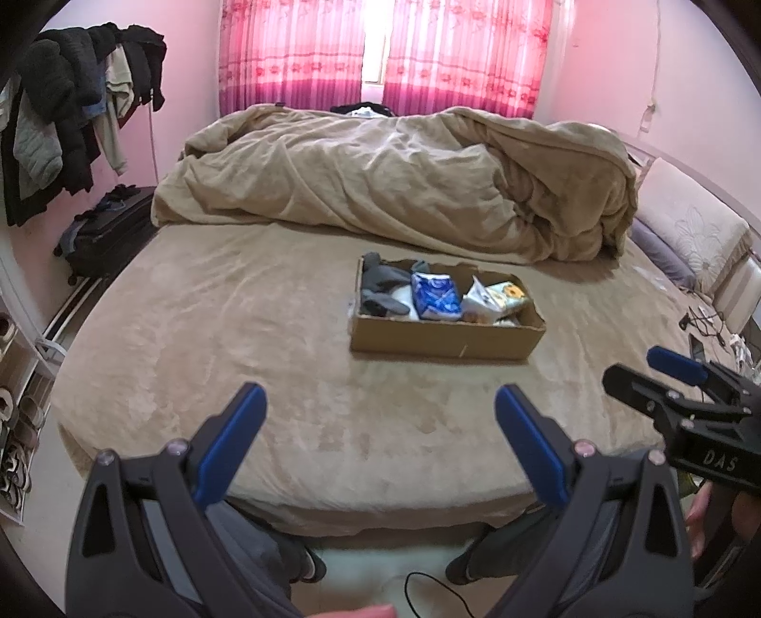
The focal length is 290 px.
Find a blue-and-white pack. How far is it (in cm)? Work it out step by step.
Location: (434, 293)
Edge pixels: (412, 295), (459, 298)
Apparent size = sqrt((459 - 412)^2 + (298 - 295)^2) = 47 px
True size ≈ 6.4 cm
Depth = focal length * true size / apparent size = 290 * 6.4 / 47 = 39.5 cm
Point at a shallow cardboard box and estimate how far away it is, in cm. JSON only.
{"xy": [389, 335], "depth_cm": 34.7}
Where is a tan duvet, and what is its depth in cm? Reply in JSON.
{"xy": [363, 443], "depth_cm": 28.9}
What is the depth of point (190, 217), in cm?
57.9
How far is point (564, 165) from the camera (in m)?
0.438
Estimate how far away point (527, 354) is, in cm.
38.1
